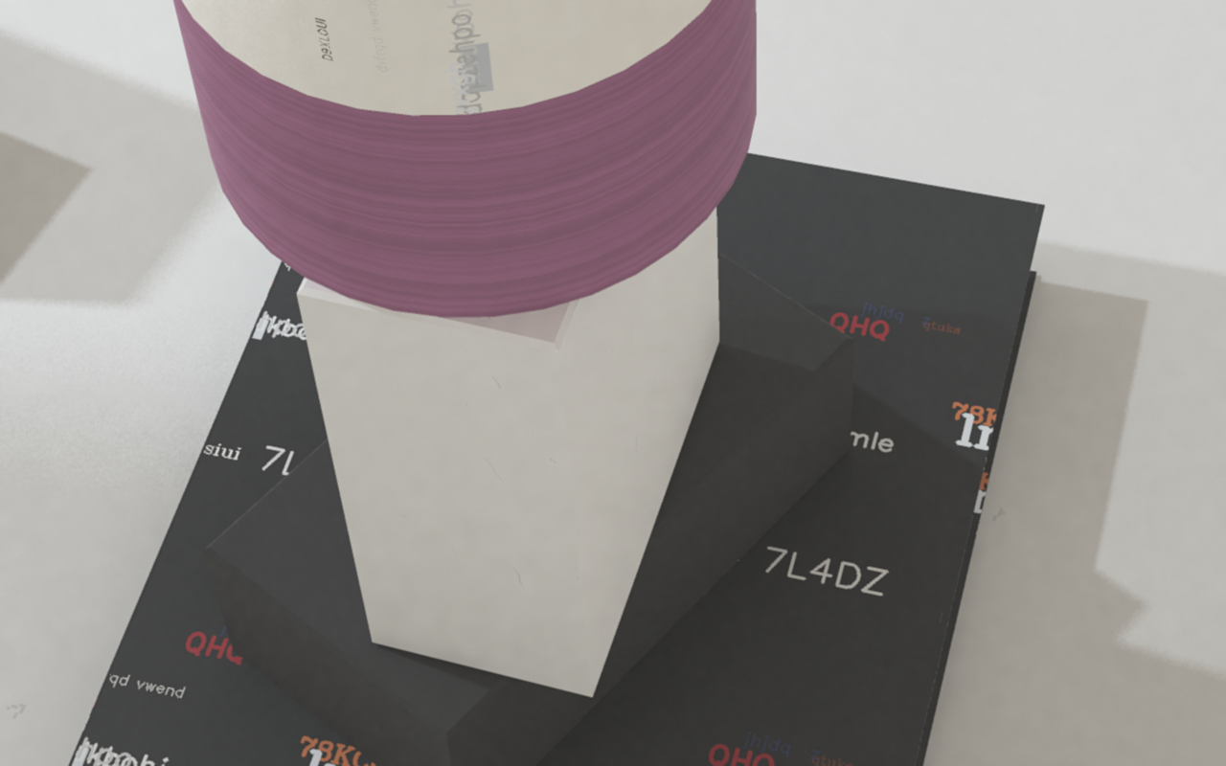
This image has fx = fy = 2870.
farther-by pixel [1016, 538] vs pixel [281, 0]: 191 mm
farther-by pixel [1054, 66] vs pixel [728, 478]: 117 mm
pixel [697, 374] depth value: 471 mm
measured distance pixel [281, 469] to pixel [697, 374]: 86 mm
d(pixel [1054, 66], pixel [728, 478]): 159 mm
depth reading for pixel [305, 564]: 461 mm
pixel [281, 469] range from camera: 513 mm
